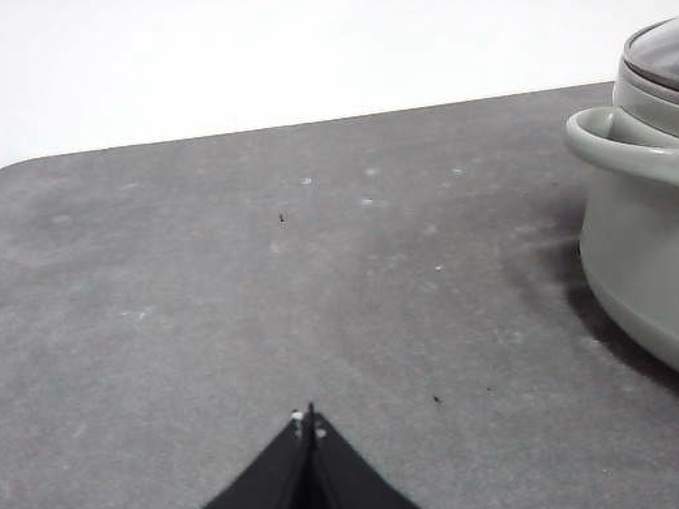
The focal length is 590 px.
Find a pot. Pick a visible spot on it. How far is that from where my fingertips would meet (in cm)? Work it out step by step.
Where the fingertips would meet: at (308, 433), depth ≈ 13.3 cm
Pot: at (657, 248), depth ≈ 26.9 cm
Forward = object depth − fingertip depth = 26.9 − 13.3 = 13.6 cm
Right of the fingertips ≈ 15.8 cm
Down from the fingertips ≈ -5.6 cm
Total distance = √(forward² + right² + down²) = √(13.6² + 15.8² + (-5.6)²) = 21.6 cm
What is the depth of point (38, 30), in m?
0.69
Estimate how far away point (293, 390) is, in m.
0.33
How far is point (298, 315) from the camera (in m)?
0.39
